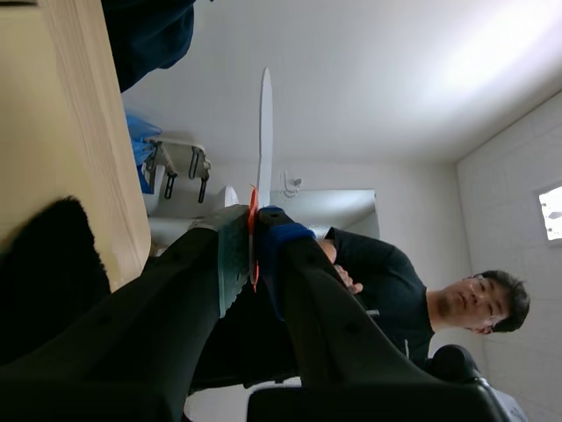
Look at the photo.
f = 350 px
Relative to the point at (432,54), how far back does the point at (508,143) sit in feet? 2.0 feet
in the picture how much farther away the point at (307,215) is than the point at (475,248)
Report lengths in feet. 1.6 feet
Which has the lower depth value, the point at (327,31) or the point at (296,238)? the point at (296,238)
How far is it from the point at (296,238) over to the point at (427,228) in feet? 8.6 feet
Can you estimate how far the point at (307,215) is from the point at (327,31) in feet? 5.7 feet
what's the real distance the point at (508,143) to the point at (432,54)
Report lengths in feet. 3.2 feet
